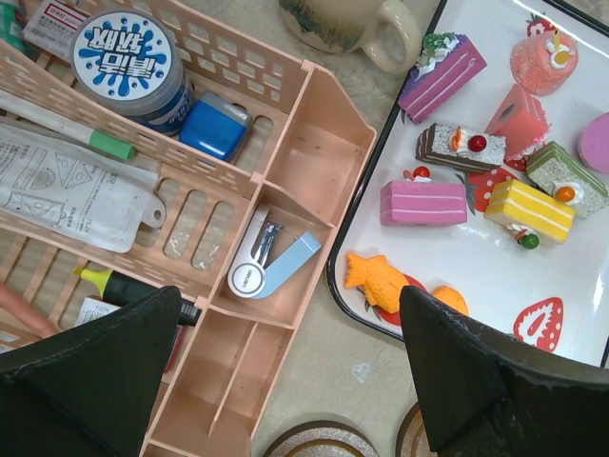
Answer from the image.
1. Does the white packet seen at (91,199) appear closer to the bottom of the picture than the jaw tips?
no
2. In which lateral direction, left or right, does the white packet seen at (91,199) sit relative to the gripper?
left
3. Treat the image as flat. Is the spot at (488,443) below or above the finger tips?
below
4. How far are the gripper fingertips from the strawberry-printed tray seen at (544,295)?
about 29.5 cm
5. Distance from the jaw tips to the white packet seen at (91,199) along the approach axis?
about 11.3 cm
